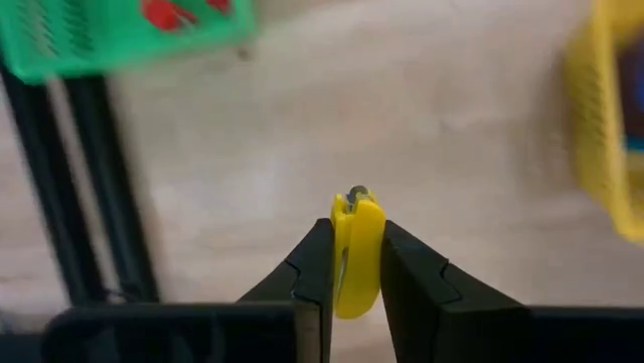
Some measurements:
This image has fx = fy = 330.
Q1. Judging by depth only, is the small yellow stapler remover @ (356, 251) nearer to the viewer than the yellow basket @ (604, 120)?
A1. yep

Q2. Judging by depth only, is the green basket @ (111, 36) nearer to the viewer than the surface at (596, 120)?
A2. nope

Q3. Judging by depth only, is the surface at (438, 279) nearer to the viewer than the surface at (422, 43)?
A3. yep

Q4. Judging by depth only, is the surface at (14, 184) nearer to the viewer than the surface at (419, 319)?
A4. nope

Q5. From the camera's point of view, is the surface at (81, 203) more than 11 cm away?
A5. yep

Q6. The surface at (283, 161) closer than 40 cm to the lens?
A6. yep

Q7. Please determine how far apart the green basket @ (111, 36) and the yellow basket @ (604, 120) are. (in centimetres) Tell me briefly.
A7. It comes to 30.3 cm.

